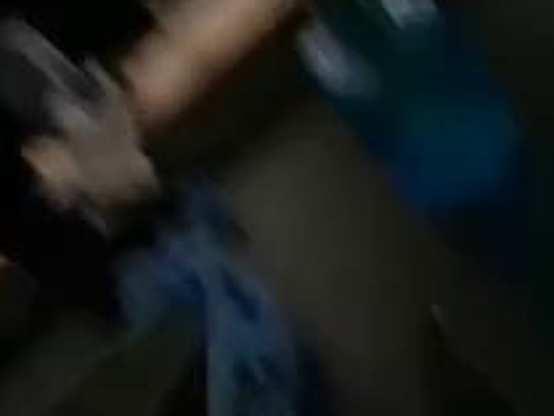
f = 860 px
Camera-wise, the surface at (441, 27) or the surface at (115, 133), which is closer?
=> Between the surface at (441, 27) and the surface at (115, 133), the one closer to the camera is the surface at (441, 27).
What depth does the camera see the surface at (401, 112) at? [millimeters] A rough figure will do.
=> Relative to the camera, the surface at (401, 112) sits at a depth of 369 mm.
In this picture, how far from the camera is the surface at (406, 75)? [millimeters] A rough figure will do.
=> The z-distance from the camera to the surface at (406, 75) is 356 mm.
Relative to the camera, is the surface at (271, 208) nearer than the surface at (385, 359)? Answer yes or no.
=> no
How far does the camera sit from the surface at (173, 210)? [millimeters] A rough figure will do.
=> The image puts the surface at (173, 210) at a depth of 522 mm.
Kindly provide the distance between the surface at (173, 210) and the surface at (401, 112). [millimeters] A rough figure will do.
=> The distance separating the surface at (173, 210) and the surface at (401, 112) is roughly 197 mm.
